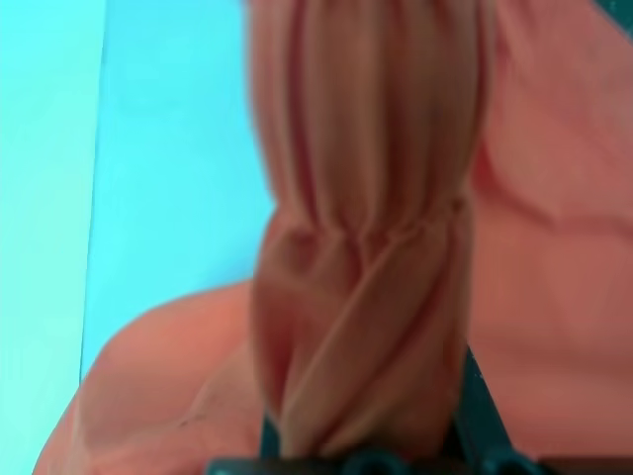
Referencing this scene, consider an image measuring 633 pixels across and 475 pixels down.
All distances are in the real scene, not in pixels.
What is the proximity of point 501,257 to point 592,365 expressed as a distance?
57mm

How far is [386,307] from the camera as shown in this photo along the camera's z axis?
0.080 metres

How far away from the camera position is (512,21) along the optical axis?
0.195 metres

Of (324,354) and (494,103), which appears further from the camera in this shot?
(494,103)

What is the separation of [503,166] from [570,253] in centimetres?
5.0

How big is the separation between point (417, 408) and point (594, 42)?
0.215 m

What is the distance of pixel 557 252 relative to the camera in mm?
177

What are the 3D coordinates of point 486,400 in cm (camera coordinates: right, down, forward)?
(3.1, 3.0, 7.0)

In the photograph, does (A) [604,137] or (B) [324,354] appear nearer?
(B) [324,354]

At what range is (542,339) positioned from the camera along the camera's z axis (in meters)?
0.169

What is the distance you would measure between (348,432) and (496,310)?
130 mm

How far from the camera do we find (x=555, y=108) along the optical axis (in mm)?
191

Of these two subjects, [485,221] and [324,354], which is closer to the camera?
[324,354]

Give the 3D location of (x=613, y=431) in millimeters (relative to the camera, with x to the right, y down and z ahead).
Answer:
(119, 78, 153)

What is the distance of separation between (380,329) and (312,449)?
0.025 metres

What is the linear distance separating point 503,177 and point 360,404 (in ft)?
0.500

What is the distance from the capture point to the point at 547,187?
183 mm

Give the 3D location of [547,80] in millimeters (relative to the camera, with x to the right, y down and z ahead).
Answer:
(116, -78, 193)

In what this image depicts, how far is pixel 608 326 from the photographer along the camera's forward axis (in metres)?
0.165

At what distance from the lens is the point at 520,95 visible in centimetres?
19.2

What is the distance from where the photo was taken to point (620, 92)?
18.8 centimetres
